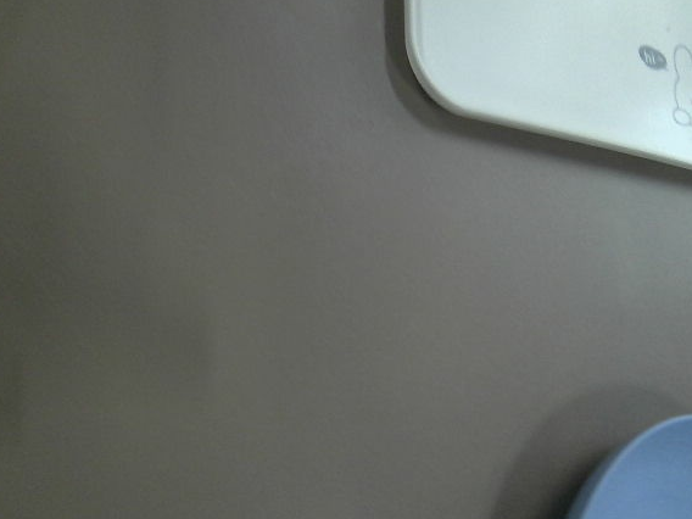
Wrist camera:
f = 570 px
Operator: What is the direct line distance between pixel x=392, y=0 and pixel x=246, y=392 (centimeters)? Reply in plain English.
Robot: Around 20.1 centimeters, point to point.
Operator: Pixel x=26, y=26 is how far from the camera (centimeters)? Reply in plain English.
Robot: Depth: 20.3 centimeters.
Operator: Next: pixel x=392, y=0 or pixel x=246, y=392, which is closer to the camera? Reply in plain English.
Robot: Pixel x=246, y=392, by the look of it.
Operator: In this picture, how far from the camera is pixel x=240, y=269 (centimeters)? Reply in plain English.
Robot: Its depth is about 23.2 centimeters.
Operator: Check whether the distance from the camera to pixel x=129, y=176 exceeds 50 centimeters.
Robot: no
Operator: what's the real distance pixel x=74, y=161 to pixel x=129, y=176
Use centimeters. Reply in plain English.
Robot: Approximately 2.0 centimeters.
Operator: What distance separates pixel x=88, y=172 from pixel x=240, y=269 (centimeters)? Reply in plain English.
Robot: They're about 6.8 centimeters apart.
